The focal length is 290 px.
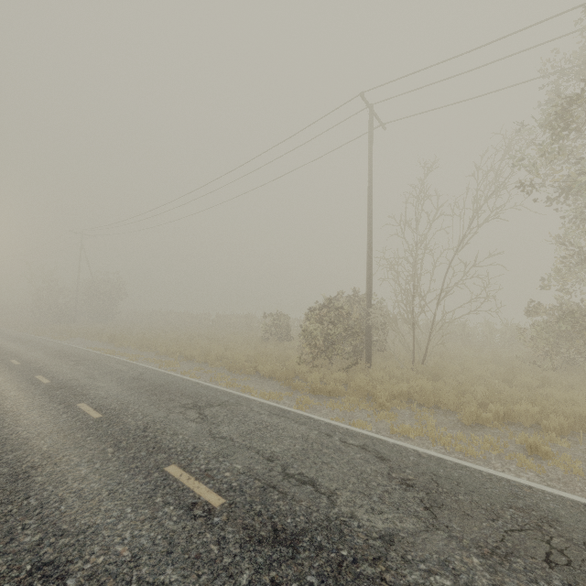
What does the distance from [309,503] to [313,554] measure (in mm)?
860

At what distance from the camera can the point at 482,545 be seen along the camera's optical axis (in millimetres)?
3521

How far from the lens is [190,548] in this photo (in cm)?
349

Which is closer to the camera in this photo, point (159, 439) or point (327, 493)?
point (327, 493)

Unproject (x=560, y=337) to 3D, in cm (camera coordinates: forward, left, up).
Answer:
(1220, -1115, -185)

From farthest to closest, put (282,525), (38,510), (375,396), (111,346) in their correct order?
1. (111,346)
2. (375,396)
3. (38,510)
4. (282,525)

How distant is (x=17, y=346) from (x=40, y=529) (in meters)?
20.7

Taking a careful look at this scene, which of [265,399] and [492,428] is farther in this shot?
[265,399]

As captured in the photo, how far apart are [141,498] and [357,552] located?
3168mm

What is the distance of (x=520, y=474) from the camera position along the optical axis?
5.28 metres

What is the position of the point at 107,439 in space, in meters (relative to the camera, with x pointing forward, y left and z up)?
(6.24, 3.95, -3.11)

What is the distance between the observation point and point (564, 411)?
7418 mm

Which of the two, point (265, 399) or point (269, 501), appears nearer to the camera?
point (269, 501)

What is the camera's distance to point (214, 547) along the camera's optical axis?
3.51 meters

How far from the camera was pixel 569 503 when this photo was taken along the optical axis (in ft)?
14.3

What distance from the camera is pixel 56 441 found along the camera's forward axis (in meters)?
6.16

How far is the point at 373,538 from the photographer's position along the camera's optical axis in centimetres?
361

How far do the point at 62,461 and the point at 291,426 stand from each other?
4.48m

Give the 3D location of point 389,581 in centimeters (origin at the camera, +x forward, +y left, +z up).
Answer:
(306, -101, -302)

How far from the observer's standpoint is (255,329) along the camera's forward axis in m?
27.3

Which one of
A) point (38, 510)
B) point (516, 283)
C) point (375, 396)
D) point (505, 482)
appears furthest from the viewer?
point (516, 283)
